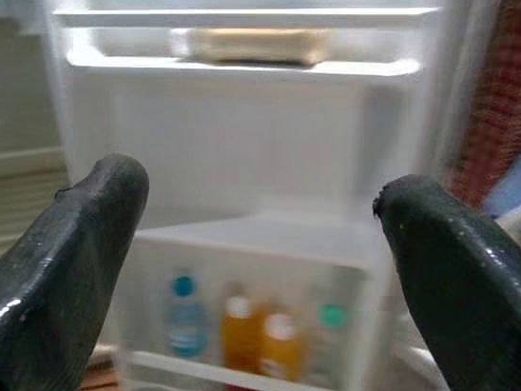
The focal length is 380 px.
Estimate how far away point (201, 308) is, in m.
0.58
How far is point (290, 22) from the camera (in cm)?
31.6
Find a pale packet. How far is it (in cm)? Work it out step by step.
Pixel: (250, 45)
Opposite edges: (171, 47), (326, 47)
Apparent size = 326 − 171 = 155 px
Physical size ≈ 14.6 cm
Depth = focal length × physical size / apparent size = 380 × 14.6 / 155 = 35.8 cm
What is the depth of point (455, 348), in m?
0.07
